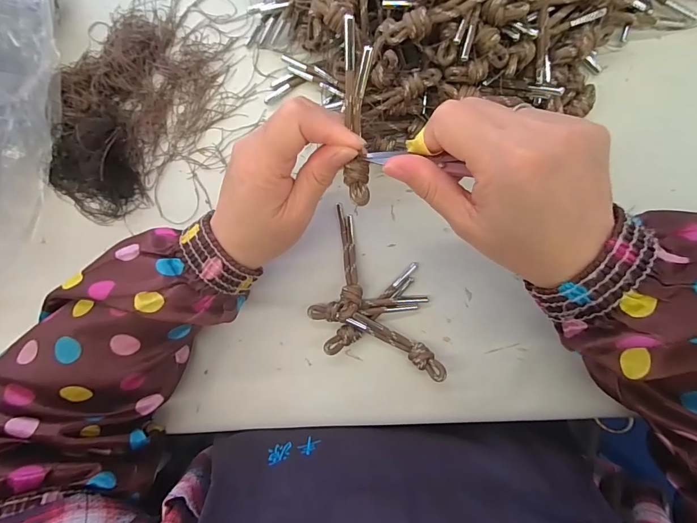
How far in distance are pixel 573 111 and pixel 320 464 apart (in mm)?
307

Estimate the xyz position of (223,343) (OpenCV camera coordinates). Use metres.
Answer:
(-0.103, 0.068, 0.314)

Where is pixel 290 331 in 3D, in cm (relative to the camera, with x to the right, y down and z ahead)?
(-4.7, 5.6, 30.5)

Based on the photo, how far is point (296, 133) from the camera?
7.59 inches

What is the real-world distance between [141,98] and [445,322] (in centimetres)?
32.0

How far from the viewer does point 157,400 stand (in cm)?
27.8

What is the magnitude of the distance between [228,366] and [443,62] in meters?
0.28

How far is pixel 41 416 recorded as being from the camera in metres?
0.24

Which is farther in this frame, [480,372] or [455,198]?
[480,372]

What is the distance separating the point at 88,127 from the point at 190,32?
12.5cm

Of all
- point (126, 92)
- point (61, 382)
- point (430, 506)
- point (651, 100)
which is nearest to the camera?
point (430, 506)

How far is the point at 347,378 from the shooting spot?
293mm

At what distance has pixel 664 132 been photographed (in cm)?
27.8

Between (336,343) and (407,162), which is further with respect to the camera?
(336,343)

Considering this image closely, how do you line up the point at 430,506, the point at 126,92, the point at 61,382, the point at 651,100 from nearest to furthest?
the point at 430,506
the point at 61,382
the point at 651,100
the point at 126,92

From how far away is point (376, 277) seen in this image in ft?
0.99

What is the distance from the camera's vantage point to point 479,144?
0.551ft

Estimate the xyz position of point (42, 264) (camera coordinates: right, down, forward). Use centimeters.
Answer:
(-28.2, 0.2, 34.9)

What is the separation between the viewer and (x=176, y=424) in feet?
1.03

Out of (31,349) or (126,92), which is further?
(126,92)

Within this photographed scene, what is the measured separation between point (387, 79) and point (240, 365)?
0.803 ft

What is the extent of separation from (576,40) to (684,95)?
0.331ft

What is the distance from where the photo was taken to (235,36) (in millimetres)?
330
